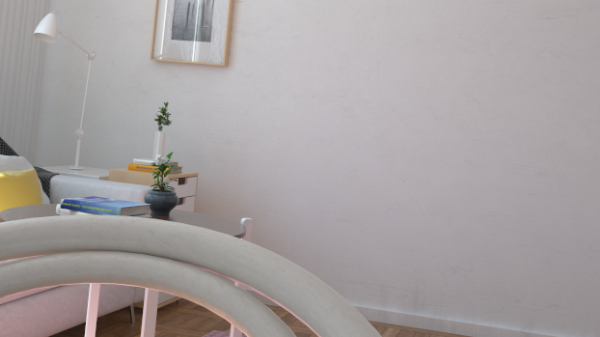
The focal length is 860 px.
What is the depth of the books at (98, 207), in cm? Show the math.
Opposite edges: (57, 205), (150, 207)
Physical size: about 23.2 cm
Size in pixels = sqrt((150 - 57)^2 + (207 - 205)^2) = 93 px
Distance = focal length * physical size / size in pixels = 860 * 23.2 / 93 = 214.5 cm
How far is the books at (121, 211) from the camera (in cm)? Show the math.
Opposite edges: (55, 208), (149, 210)
Physical size: about 23.7 cm
Size in pixels = sqrt((149 - 55)^2 + (210 - 208)^2) = 94 px
Distance = focal length * physical size / size in pixels = 860 * 23.7 / 94 = 216.8 cm
